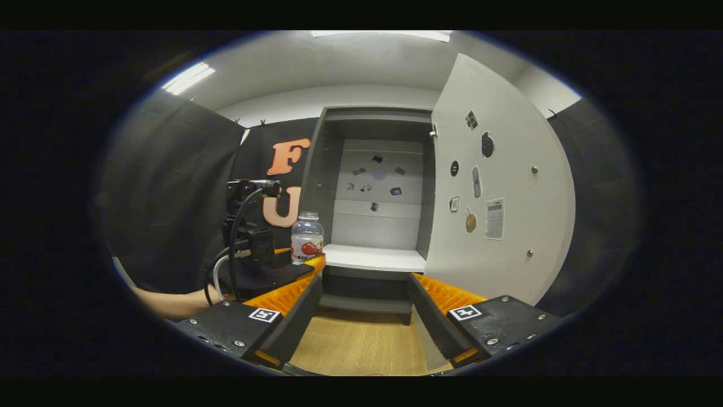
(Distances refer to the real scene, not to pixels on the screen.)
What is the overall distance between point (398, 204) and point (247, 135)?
1.187m

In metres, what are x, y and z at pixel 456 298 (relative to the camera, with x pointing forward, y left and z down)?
(0.089, -0.059, 0.065)

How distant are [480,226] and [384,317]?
20.25 inches

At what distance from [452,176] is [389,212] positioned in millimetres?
453

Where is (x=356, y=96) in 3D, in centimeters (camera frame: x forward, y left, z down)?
(137.1, 6.2, -117.6)

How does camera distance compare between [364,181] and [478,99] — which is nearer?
[478,99]

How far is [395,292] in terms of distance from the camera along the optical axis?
2.078ft

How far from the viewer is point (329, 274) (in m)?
0.784

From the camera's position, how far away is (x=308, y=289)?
114mm

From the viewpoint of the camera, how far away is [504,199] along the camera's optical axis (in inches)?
6.22

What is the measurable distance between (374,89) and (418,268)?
1752mm

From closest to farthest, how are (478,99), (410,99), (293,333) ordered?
(293,333)
(478,99)
(410,99)

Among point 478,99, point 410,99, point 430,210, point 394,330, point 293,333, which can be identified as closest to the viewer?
point 293,333

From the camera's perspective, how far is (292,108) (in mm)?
1391

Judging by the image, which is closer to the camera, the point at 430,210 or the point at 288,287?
the point at 288,287

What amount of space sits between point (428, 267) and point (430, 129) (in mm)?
576

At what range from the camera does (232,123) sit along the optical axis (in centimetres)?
86.8

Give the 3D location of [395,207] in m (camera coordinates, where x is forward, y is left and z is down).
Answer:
(0.777, -0.141, -0.005)

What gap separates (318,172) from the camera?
1.893ft

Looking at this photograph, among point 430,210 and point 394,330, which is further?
point 430,210

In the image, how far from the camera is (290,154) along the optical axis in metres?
0.987

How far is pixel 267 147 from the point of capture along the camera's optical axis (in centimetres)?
99.9

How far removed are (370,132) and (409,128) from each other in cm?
17.7
